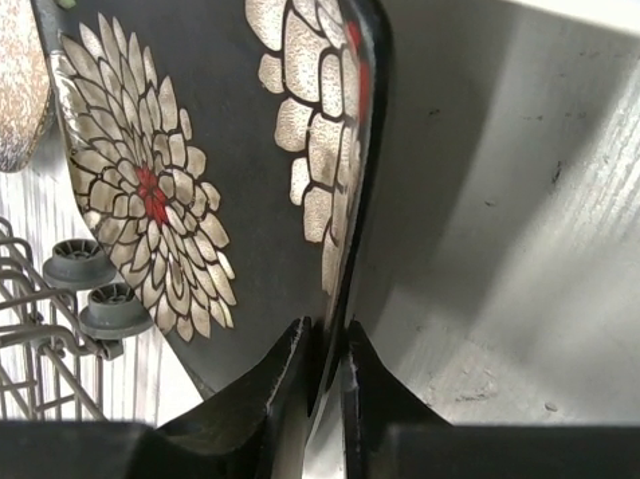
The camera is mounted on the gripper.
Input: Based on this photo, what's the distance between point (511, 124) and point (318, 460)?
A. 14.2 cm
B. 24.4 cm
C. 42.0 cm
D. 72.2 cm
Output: A.
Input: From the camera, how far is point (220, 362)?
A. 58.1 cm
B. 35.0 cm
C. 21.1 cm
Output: C.
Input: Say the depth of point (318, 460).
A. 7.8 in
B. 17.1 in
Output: A.
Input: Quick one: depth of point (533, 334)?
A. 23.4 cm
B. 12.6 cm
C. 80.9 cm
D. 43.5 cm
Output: B.
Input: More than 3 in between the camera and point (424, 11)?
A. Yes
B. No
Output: A.
